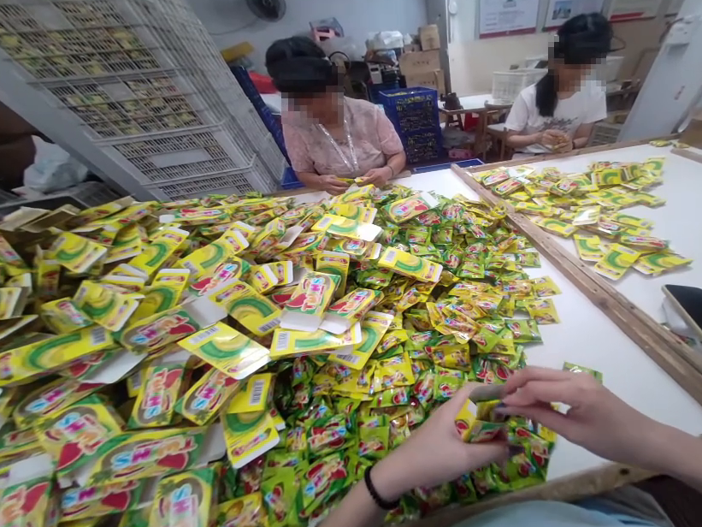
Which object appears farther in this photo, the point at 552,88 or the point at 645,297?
the point at 552,88

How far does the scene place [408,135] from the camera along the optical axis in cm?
266.6

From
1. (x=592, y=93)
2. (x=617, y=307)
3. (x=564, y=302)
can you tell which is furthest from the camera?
(x=592, y=93)

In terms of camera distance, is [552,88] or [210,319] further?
[552,88]

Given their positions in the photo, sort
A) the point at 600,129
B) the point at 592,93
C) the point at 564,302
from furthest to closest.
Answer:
the point at 600,129 → the point at 592,93 → the point at 564,302

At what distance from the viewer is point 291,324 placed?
45.8 centimetres

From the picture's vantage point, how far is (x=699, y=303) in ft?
1.027

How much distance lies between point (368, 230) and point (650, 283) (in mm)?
624

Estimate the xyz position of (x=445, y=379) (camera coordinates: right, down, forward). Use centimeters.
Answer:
(14.4, 23.4, 39.5)

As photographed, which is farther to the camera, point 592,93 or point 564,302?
point 592,93

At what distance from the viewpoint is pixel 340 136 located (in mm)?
1081

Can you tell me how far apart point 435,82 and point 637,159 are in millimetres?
3840

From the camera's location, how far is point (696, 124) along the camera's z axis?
2.407 ft

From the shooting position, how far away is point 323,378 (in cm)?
46.8

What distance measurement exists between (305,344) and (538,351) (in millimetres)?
390

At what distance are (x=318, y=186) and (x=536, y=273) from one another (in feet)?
2.744

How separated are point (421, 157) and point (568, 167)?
224.2 centimetres

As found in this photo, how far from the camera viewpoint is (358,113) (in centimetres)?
101.4

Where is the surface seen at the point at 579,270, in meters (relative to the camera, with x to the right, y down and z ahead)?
(0.492, 0.023, 0.477)

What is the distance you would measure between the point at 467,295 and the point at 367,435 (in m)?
0.311

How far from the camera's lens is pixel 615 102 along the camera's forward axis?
2.646 meters

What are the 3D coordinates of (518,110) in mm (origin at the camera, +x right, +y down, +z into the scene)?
(742, -926, 1024)

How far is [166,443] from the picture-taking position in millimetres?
429
